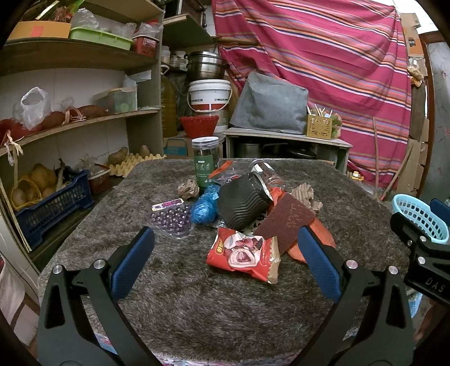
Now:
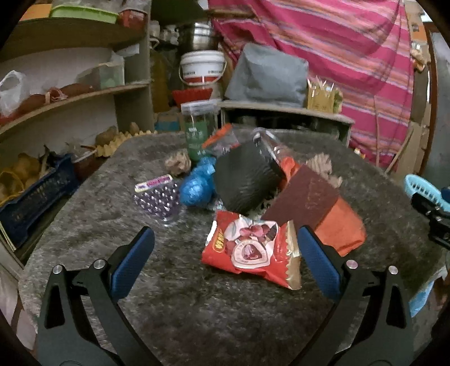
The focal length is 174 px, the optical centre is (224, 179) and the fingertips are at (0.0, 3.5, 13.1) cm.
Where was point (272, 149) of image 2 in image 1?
[266, 179]
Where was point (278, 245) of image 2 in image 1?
[263, 253]
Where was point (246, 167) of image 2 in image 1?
[242, 194]
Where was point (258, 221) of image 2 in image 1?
[249, 236]
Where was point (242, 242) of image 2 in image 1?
[237, 250]
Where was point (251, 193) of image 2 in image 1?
[245, 215]
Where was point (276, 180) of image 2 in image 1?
[265, 205]
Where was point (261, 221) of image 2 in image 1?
[251, 235]
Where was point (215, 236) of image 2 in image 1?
[216, 243]
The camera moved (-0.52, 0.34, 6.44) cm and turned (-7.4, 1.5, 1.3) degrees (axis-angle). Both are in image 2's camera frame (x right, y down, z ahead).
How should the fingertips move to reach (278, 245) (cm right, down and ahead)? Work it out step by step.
In image 1: (263, 253)
Lens distortion: small
With the camera's turn undone = (263, 253) rotated by (7.4, -1.5, -1.3) degrees = (258, 227)
Shift in x = 258 - 278 = -20 px
Pixels from centre = 258 - 224 = 34 px
Depth = (focal length * move right - pixels from centre * move ahead) / shift = (174 * (-0.52) - 34 * 6.44) / (-20) = (-90.48 - 218.96) / (-20) = -309.44 / (-20) = 15.5 cm
Right of the camera: about 5.1 cm
Down from the camera: about 6.4 cm
From the fingertips = (right, down, depth) - fingertips = (5.1, 6.4, 15.5) - (0.0, 3.5, 13.1) = (5.1, 2.9, 2.4) cm
If I closed now, would that point be between the fingertips? no
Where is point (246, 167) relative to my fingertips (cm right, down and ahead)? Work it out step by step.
In image 1: (242, 194)
Lens distortion: too large to triangulate
Estimated depth: about 18.8 cm
Right of the camera = (x - centre x) * depth / focal length = (246 - 224) * 18.8 / 174 = 2.4 cm
Down from the camera = (y - centre y) * depth / focal length = (167 - 179) * 18.8 / 174 = -1.3 cm
From the fingertips = (right, down, depth) - fingertips = (2.4, -1.3, 18.8) - (0.0, 3.5, 13.1) = (2.4, -4.8, 5.7) cm
If I closed now, would that point be between the fingertips? no
